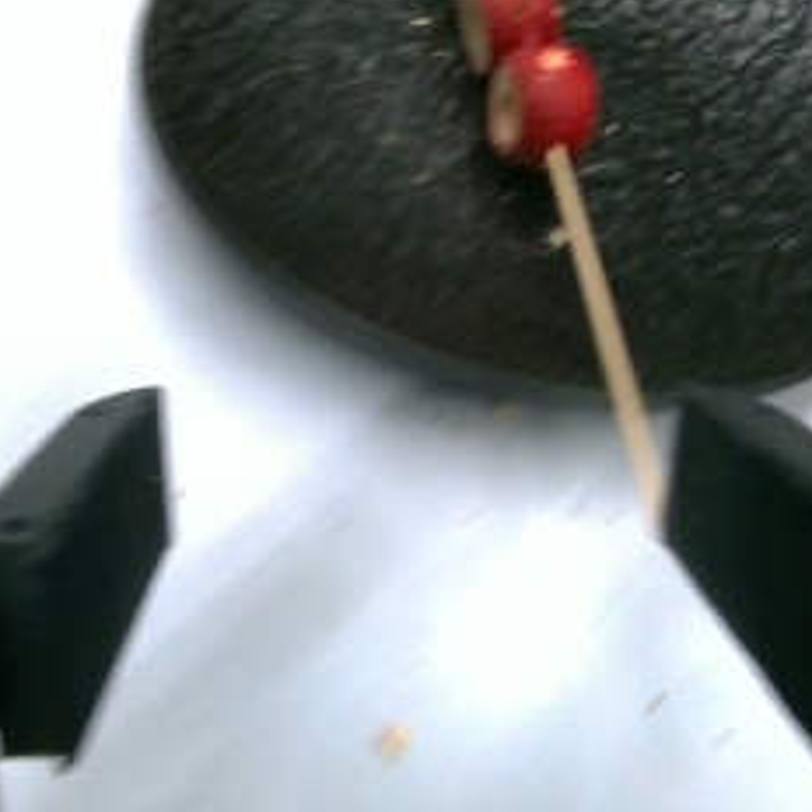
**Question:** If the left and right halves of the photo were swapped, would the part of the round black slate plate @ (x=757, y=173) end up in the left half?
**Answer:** Yes.

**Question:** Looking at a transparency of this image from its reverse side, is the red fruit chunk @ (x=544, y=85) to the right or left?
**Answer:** Left.

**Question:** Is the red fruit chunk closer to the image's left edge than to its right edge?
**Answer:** No.

